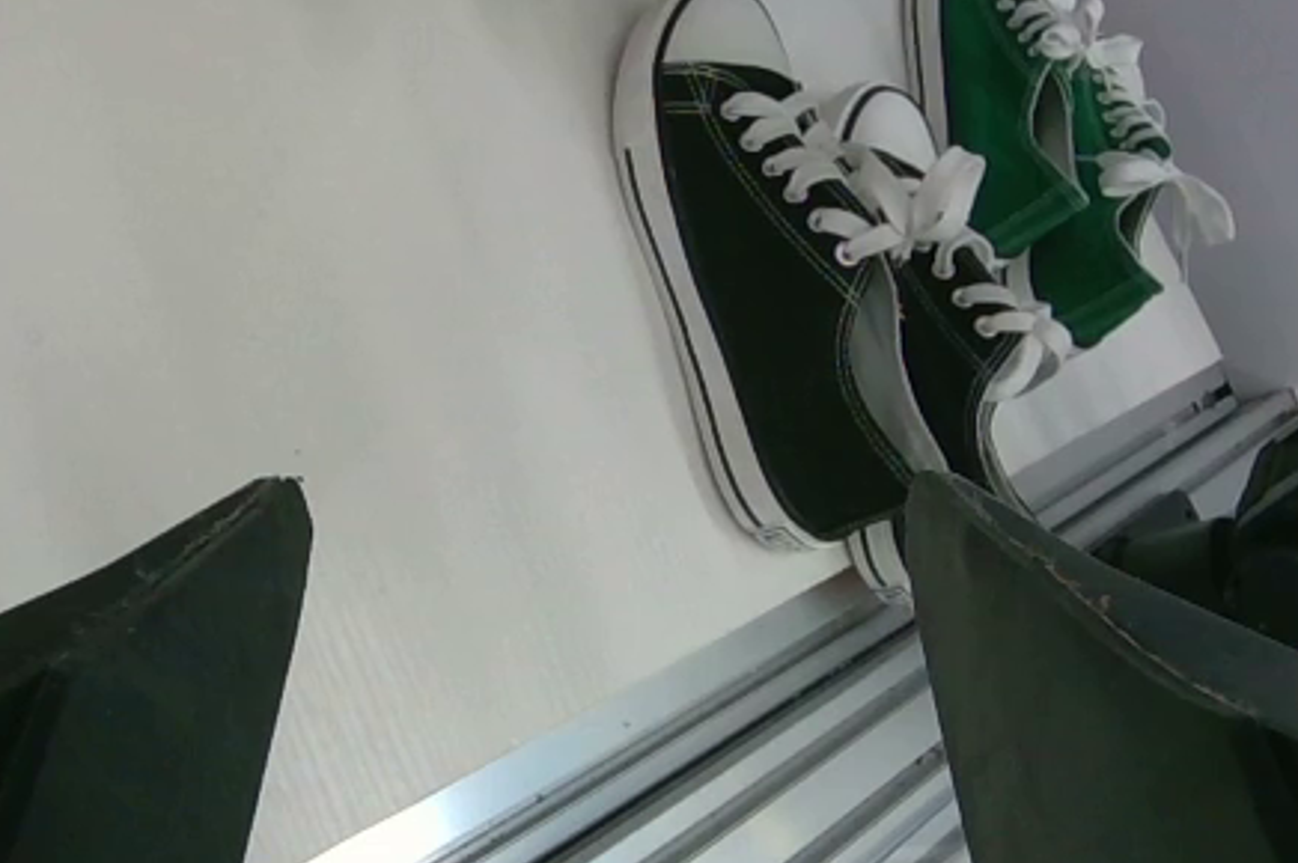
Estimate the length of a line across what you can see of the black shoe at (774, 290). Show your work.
Actual size ~ 8.4 cm
Edges: (671, 323), (876, 258)
Size in pixels = sqrt((876 - 671)**2 + (323 - 258)**2) = 215 px
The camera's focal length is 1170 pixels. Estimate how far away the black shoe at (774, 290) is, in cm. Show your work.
Distance = focal length * actual size / size in pixels = 1170 * 8.4 / 215 = 45.7 cm
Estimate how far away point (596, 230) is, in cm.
47.5
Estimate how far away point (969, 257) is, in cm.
49.9
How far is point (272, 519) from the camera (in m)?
0.134
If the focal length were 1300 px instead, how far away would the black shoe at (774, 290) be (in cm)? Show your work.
Distance = focal length * actual size / size in pixels = 1300 * 8.4 / 215 = 50.8 cm
